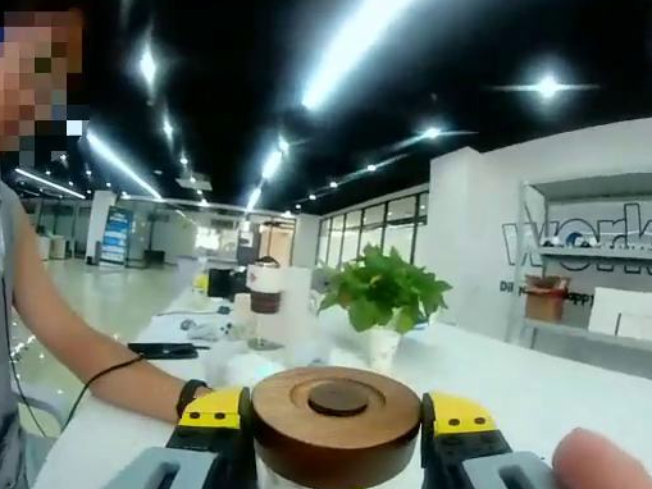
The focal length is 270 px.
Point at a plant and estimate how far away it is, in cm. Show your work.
Location: (382, 289)
Opposite edges: (342, 271), (428, 317)
Span in pixels = √((428 - 342)² + (317 - 271)²) = 98 px
True span ≈ 27.9 cm
Distance from the camera = focal length × true span / span in pixels = 270 × 27.9 / 98 = 76.9 cm
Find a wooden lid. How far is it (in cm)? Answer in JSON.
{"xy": [333, 428], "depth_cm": 8.3}
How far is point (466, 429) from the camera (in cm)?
7.0
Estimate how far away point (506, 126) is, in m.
2.443
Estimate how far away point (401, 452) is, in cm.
8.3
